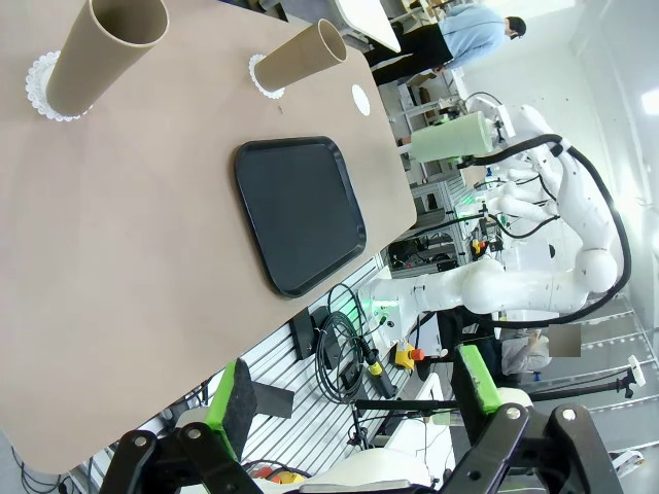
How far away from the viewer does the spot at pixel (187, 247) sit, in cm?
Approx. 46.0 cm.
How far are the spot at pixel (43, 288) and the spot at pixel (596, 78) from each other, in cm?
Approx. 506.1 cm.
What distance separates the spot at pixel (65, 409) from the spot at pixel (38, 77), in cm?
Approx. 36.3 cm.
Give the 3D distance separating the spot at pixel (187, 247) and the spot at pixel (27, 425). I need it in cm.
Approx. 29.7 cm.
